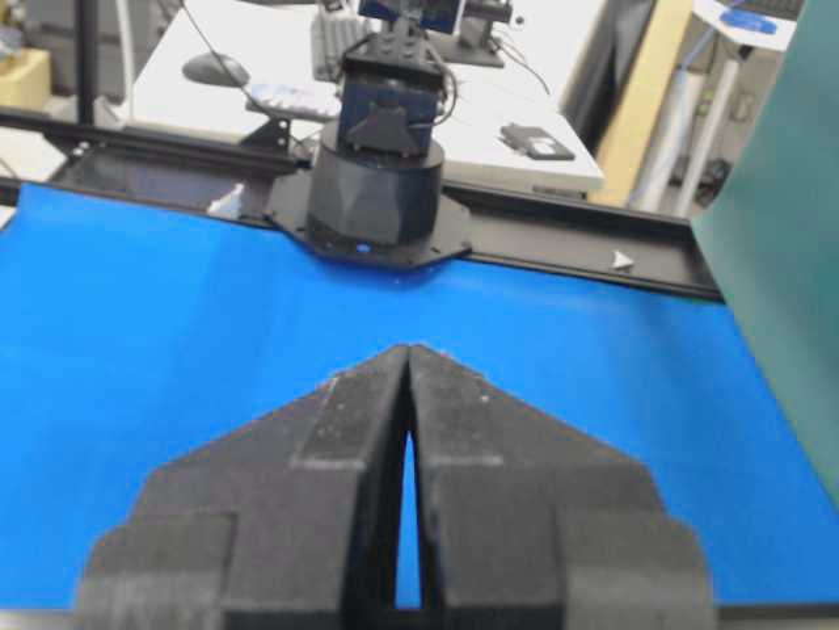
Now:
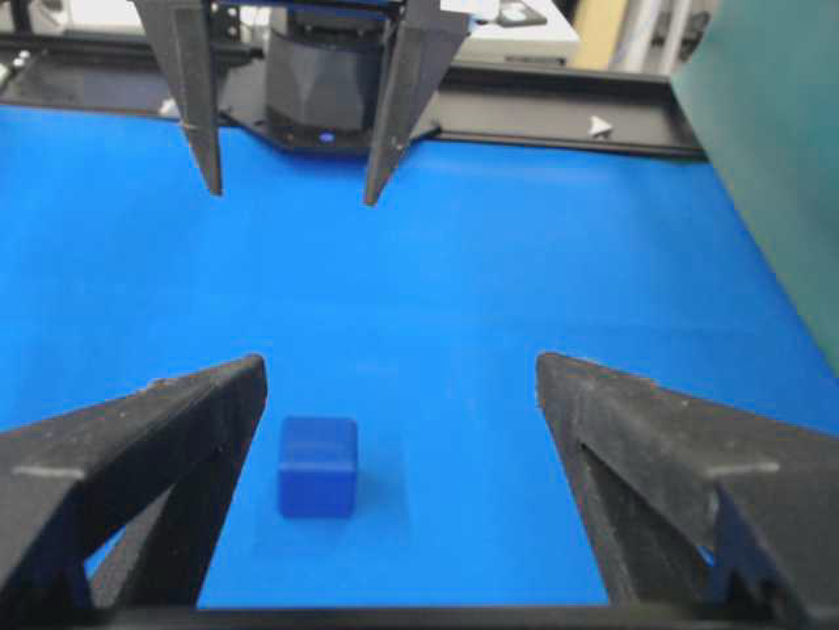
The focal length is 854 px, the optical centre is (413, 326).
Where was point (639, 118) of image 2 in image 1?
[659, 256]
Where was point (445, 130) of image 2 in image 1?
[474, 251]
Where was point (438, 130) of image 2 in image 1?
[468, 251]
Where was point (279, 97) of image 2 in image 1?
[322, 208]
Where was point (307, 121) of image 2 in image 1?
[346, 232]
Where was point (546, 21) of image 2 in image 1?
[573, 157]
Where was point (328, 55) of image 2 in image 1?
[372, 173]
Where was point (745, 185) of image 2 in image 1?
[759, 329]
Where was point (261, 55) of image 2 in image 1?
[307, 167]
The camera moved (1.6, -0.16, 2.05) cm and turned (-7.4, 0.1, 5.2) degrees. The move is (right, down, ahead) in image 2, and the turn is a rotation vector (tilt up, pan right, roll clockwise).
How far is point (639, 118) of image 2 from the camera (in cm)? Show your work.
Match in image 1: (659, 256)
Lens distortion: small
Corrected for the turn = (659, 256) rotated by (7.4, -0.1, -5.2) degrees = (650, 121)
Parallax in x = 650 - 639 = 11 px
Pixels from centre = 650 - 413 = 237 px
Depth = (focal length * move right - pixels from centre * move ahead) / parallax = (854 * 1.6 - 237 * 2.05) / 11 = (1366.4 - 485.85) / 11 = 880.55 / 11 = 80.0 cm
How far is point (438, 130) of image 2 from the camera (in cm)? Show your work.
Match in image 1: (468, 251)
Lens distortion: small
Corrected for the turn = (468, 251) rotated by (7.4, -0.1, -5.2) degrees = (455, 133)
Parallax in x = 455 - 438 = 17 px
Pixels from centre = 455 - 413 = 42 px
Depth = (focal length * move right - pixels from centre * move ahead) / parallax = (854 * 1.6 - 42 * 2.05) / 17 = (1366.4 - 86.1) / 17 = 1280.3 / 17 = 75.3 cm
